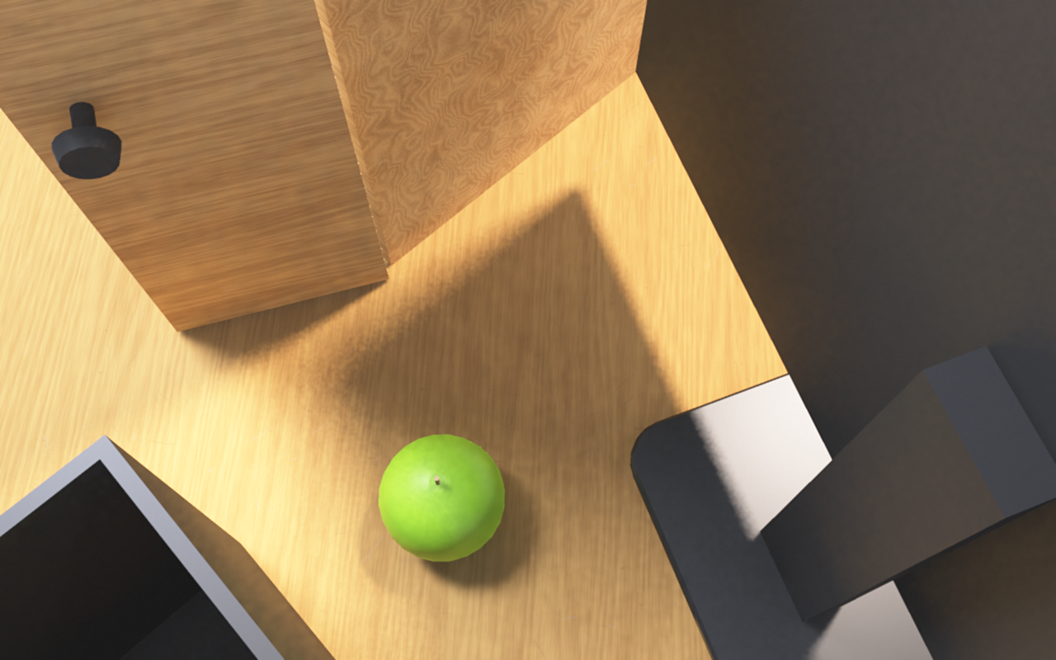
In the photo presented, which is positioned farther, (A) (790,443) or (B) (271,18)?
(A) (790,443)

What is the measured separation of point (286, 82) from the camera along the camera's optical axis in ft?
1.57

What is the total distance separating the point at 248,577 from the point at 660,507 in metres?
0.24

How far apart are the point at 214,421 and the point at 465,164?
22.0cm

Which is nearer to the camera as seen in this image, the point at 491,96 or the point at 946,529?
the point at 946,529

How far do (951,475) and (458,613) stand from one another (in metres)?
0.32

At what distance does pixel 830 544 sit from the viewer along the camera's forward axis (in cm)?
51.1

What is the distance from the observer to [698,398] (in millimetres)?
657

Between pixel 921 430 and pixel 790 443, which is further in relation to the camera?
pixel 790 443

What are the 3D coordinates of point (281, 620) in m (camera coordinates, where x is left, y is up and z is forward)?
(0.113, -0.133, 0.487)

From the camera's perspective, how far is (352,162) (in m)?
0.55

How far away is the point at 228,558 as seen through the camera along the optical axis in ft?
1.59

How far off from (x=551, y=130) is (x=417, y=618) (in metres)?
0.33

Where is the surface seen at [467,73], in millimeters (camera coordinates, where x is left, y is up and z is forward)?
(33, 140, 582)

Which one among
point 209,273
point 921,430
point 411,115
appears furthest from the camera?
point 209,273

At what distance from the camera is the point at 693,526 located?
0.62 metres

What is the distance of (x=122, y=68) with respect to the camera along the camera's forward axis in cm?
44.0

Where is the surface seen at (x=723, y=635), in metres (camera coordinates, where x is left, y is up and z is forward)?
(-0.109, -0.171, 0.593)

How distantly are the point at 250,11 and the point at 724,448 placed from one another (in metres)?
0.37

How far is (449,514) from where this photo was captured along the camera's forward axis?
0.57 m

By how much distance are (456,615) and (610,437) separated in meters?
0.14

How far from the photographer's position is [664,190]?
713 mm

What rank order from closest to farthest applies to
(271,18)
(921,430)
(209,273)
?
(921,430), (271,18), (209,273)
